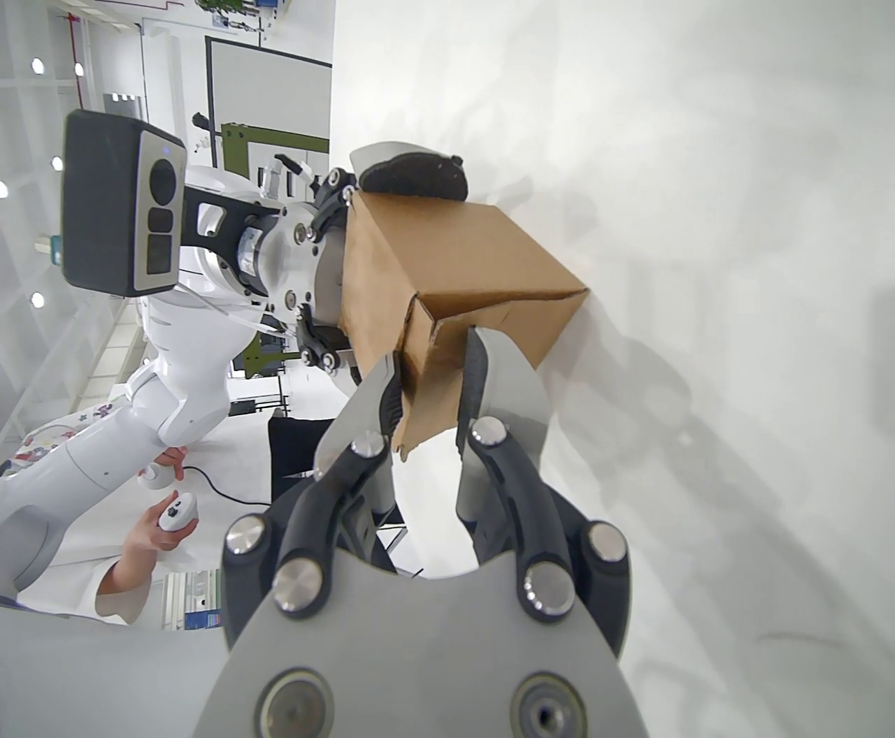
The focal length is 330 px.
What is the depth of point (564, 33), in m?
0.13
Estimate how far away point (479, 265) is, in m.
0.13
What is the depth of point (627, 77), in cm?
11.1
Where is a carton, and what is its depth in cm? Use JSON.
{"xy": [454, 258], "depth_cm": 12.8}
